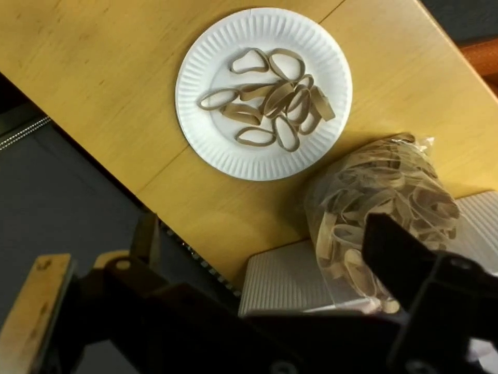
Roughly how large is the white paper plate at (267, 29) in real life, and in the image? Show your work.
Physical size ≈ 23.1 cm
Edge pixels: (193, 149), (333, 38)
Size in the image = √((333 − 193)² + (149 − 38)²) = 179 px
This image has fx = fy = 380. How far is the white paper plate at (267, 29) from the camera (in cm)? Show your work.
Depth = focal length × physical size ÷ size in the image = 380 × 23.1 ÷ 179 = 49.0 cm
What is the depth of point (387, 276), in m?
0.143
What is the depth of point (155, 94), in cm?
54.4
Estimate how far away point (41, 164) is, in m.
0.599
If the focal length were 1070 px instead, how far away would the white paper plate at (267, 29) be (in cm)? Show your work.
Depth = focal length × physical size ÷ size in the image = 1070 × 23.1 ÷ 179 = 138.1 cm
